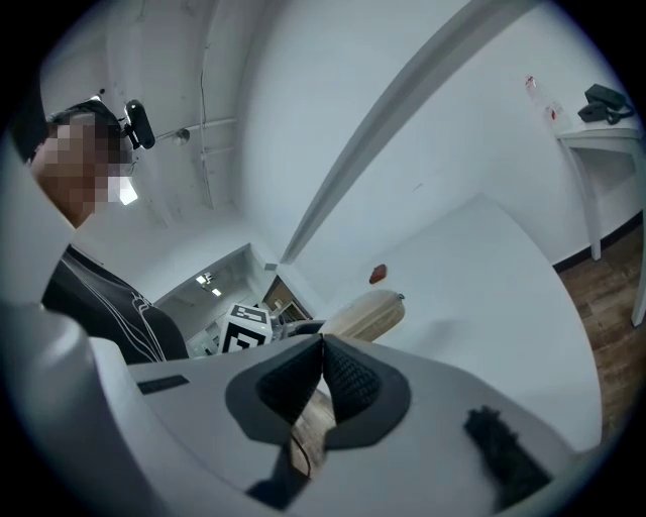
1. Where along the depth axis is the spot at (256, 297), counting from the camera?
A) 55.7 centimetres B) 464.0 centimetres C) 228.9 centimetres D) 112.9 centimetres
B
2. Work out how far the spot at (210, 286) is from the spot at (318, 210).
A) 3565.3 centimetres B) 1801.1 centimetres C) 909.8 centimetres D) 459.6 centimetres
D
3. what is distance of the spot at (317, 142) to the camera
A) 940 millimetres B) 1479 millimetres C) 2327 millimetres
A
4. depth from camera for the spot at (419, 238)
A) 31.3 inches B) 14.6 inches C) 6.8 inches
A
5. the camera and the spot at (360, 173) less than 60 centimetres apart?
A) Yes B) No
B
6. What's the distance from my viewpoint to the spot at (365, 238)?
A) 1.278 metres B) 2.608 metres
A
